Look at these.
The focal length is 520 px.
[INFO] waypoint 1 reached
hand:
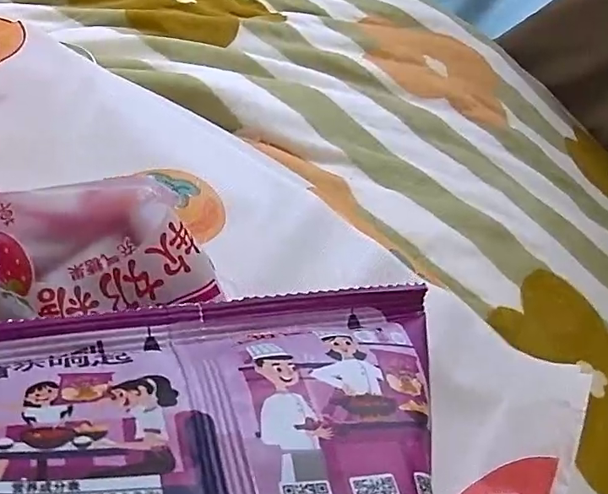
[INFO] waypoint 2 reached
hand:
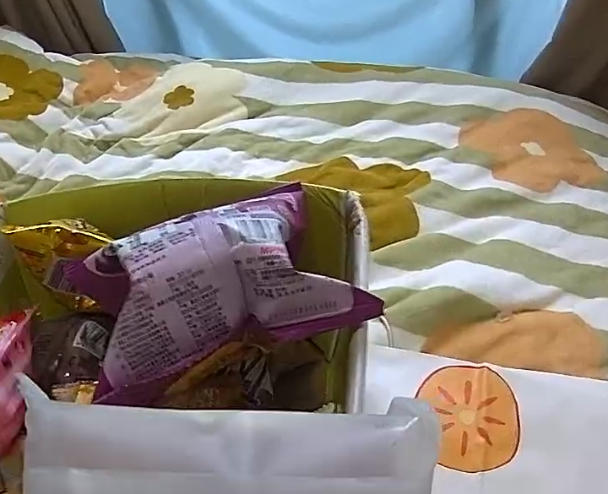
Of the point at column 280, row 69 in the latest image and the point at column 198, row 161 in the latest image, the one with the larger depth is the point at column 280, row 69 in the latest image.
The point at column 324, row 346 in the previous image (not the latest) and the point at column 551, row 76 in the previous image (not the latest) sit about 1201 mm from each other.
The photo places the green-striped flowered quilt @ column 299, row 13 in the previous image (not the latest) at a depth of 765 mm.
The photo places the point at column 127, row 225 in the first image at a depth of 135 mm.
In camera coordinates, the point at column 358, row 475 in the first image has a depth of 85 mm.
